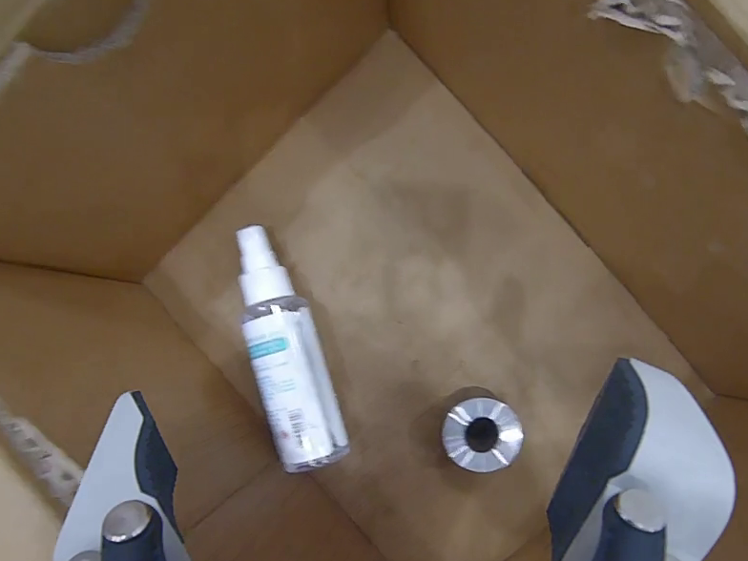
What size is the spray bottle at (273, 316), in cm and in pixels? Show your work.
Actual size ≈ 13.9 cm
Edge pixels: (247, 227), (319, 467)
Size in the image = √((319 - 247)² + (467 - 227)²) = 251 px
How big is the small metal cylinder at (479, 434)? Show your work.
Actual size ≈ 4.0 cm
Edge pixels: (442, 434), (523, 434)
Size in the image = 523 - 442 = 81 px
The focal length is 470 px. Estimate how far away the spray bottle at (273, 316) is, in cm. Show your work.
Distance = focal length × actual size / size in the image = 470 × 13.9 / 251 = 26.0 cm
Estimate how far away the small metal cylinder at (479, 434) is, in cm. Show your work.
Distance = focal length × actual size / size in the image = 470 × 4.0 / 81 = 23.2 cm
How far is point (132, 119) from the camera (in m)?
0.189
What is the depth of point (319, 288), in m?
0.284
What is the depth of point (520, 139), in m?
0.242
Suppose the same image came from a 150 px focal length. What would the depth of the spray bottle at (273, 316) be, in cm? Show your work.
Distance = focal length × actual size / size in the image = 150 × 13.9 / 251 = 8.3 cm
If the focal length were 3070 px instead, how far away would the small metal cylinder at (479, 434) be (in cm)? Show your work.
Distance = focal length × actual size / size in the image = 3070 × 4.0 / 81 = 151.6 cm
